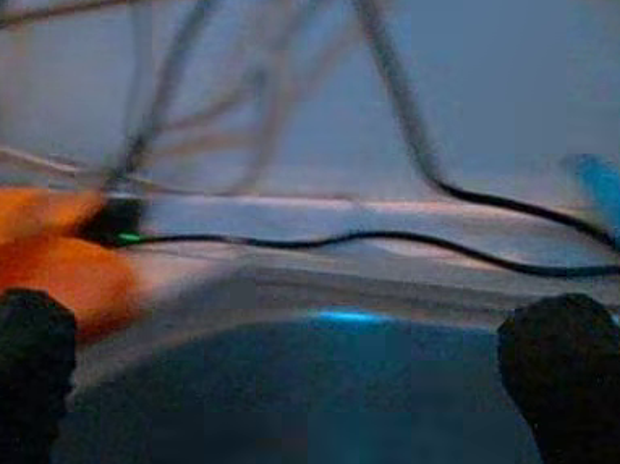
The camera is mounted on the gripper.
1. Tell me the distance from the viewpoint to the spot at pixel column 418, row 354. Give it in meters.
0.348
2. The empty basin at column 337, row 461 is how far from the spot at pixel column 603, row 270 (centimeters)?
18.1
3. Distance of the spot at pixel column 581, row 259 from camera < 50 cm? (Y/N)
Y
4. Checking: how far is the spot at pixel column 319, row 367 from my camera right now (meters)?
0.363
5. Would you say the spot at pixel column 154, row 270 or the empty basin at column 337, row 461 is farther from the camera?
spot at pixel column 154, row 270
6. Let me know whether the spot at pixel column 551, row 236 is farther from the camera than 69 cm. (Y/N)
N
